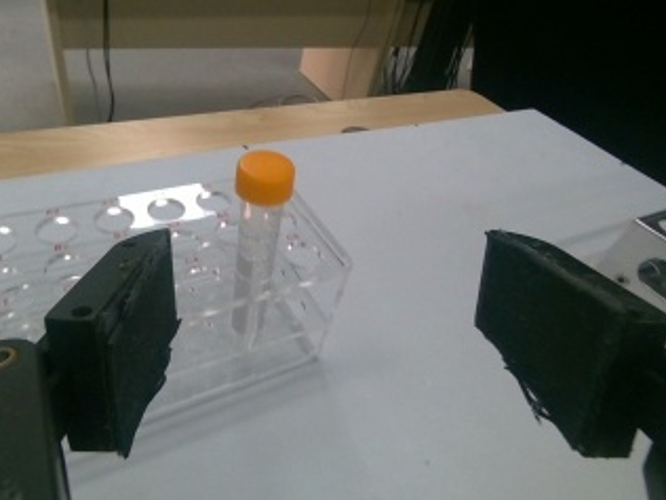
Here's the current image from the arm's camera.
How wide is the orange cap at (266, 169), for grasping purposes in cm? Say it as you would aloud.

two centimetres

What depth does the camera see the orange cap at (266, 169) at in cm? Say it as you would aloud.

sixteen centimetres

